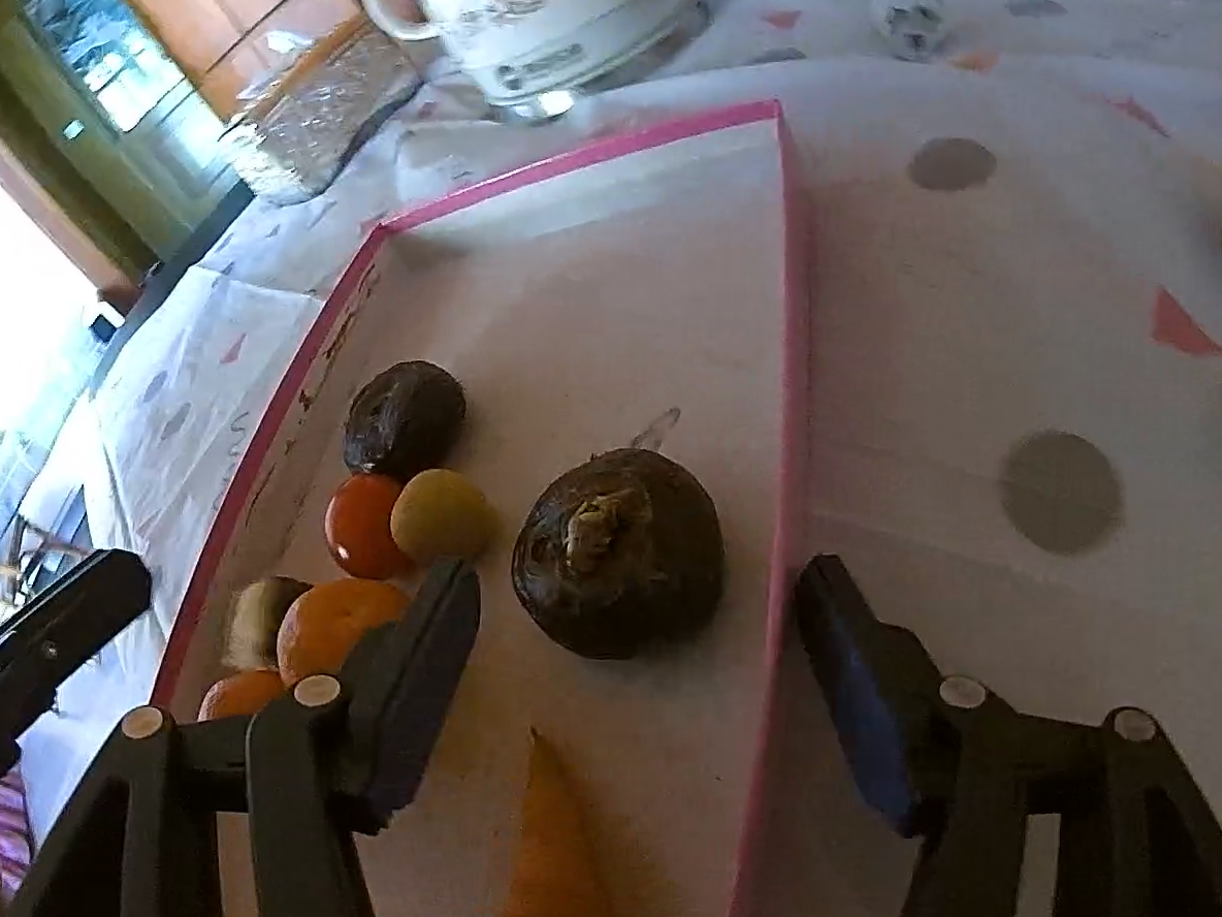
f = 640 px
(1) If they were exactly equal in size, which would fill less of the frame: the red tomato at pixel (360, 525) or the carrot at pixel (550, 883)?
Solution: the red tomato
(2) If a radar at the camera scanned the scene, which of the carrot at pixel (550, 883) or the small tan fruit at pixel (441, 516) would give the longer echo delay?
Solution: the small tan fruit
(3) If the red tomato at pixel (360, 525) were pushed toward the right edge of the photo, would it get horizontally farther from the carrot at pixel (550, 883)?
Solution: no
